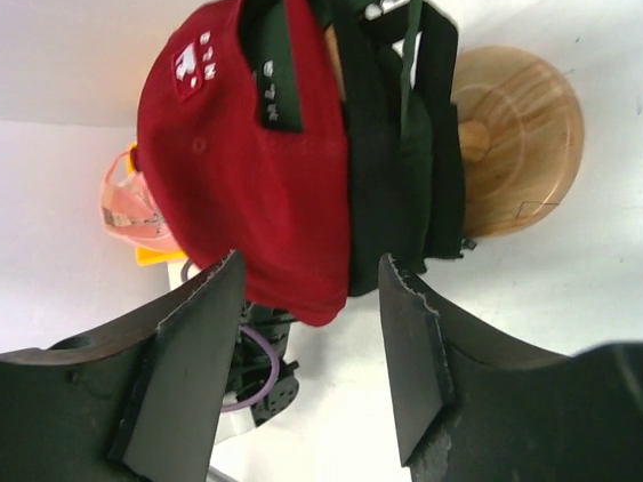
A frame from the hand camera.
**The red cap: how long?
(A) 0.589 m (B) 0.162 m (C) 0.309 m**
(B) 0.162 m

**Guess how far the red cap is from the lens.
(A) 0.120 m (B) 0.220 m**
(B) 0.220 m

